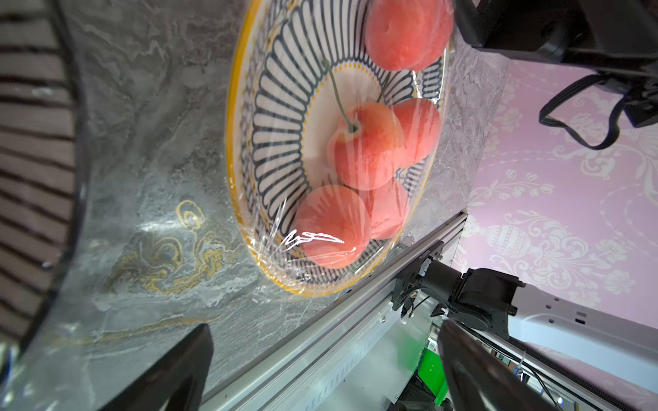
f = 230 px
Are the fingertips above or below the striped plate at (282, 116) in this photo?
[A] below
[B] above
A
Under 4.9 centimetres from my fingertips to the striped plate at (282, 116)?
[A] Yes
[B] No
B
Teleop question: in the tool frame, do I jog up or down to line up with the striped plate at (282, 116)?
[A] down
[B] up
B
